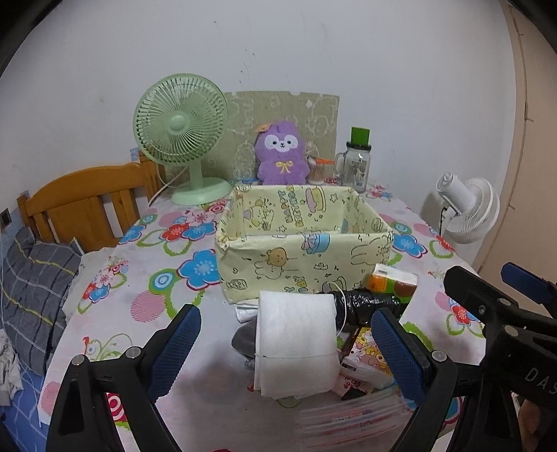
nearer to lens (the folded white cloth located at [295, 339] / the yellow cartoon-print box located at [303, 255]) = The folded white cloth.
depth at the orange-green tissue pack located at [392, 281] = 0.202 m.
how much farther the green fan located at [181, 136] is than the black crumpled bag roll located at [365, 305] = 0.221 m.
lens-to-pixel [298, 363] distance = 0.148 m.
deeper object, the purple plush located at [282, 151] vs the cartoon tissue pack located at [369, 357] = The purple plush.
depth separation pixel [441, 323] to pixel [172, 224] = 0.232 m.
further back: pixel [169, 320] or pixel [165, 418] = Pixel [169, 320].
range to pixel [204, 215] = 0.482 m.
